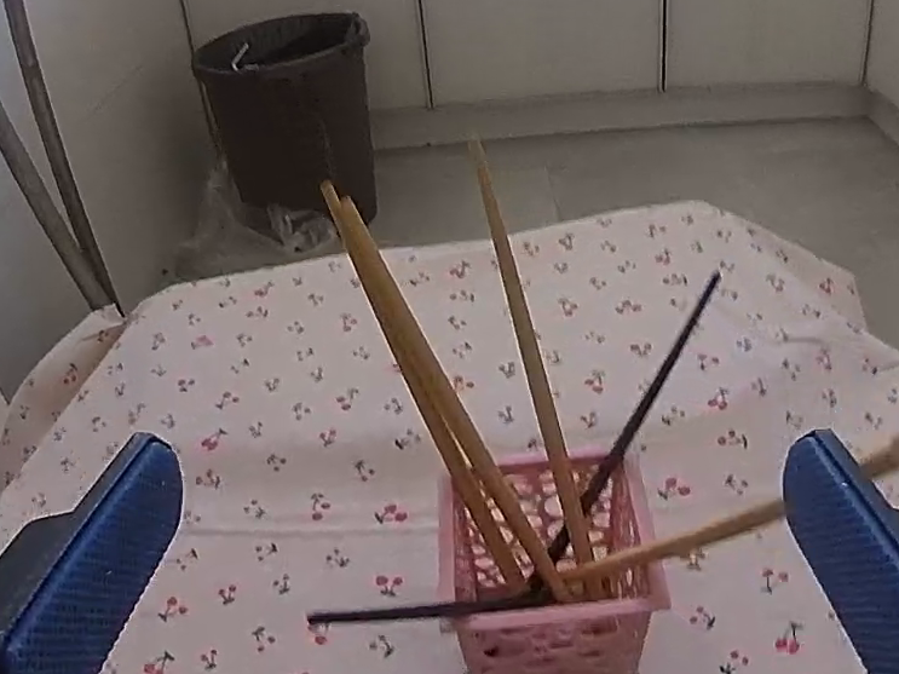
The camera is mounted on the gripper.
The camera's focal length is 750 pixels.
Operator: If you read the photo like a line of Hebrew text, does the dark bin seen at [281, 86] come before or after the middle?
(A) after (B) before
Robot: A
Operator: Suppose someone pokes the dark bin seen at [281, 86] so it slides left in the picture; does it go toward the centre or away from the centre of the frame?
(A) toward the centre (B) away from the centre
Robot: B
